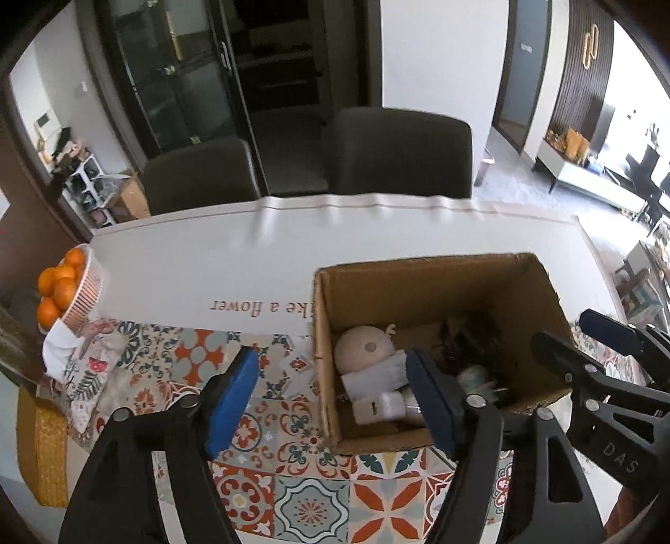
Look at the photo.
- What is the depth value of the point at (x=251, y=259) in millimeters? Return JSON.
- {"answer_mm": 433}
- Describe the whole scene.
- Black robot arms or grippers with blue parts reach over a table in a home, where an open cardboard box holds a round pale object and other small items. A patterned tile-style covering lies across the near part of the table, and a basket of oranges sits at the left. Two dark chairs stand on the far side, with a glass-paned door and a bright room beyond.
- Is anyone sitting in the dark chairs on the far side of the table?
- No, they're empty.
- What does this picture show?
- Black robotic grippers are positioned around an open cardboard box of small items on a dining table, with a basket of oranges off to the left.
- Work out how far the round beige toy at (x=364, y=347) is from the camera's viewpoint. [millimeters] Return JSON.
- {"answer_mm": 287}
